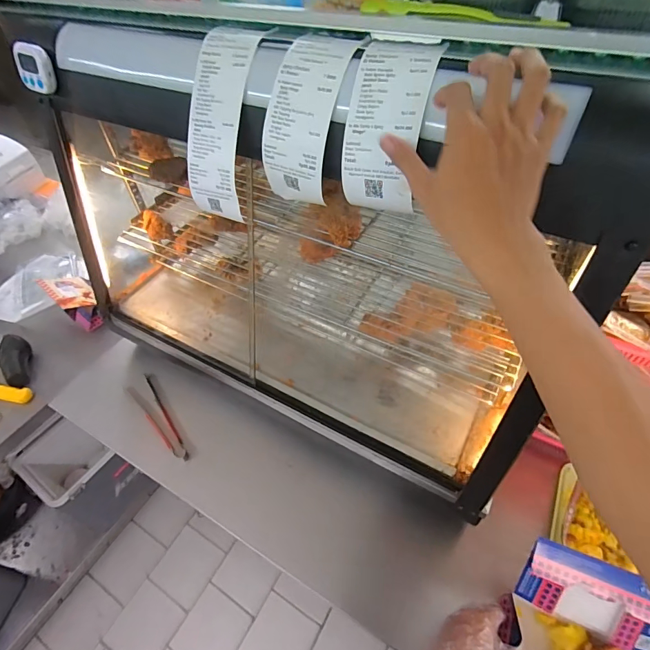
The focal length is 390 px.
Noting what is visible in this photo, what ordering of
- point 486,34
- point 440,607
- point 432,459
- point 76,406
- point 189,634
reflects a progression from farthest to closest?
point 189,634, point 76,406, point 440,607, point 432,459, point 486,34

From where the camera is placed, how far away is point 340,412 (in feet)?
2.298

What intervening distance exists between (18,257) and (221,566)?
1.355 m

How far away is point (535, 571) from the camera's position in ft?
1.817

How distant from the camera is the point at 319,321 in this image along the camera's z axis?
84.3 centimetres

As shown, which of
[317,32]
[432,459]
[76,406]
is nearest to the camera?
[317,32]

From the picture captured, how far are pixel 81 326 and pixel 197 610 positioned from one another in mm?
1098

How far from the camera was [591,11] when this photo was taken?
37.0 cm

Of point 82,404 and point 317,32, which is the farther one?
point 82,404

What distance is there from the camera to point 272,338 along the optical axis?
0.812 meters

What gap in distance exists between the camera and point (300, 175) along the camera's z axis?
457mm

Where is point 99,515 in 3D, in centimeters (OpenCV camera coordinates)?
(-80.8, 68.2, 139.1)

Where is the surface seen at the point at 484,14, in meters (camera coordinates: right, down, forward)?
(0.161, -0.313, 0.390)

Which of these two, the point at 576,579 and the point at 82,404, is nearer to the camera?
the point at 576,579

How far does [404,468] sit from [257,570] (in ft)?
3.634

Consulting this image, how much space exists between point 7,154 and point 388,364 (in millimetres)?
1635

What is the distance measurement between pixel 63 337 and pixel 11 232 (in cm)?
57.6

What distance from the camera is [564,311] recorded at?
0.271m

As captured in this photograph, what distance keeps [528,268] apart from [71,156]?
0.799m

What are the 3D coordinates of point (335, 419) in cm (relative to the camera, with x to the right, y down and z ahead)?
(1.9, 17.0, 69.3)

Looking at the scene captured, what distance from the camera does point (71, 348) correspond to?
41.58 inches

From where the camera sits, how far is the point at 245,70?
0.451 meters

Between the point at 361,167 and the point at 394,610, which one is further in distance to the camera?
the point at 394,610
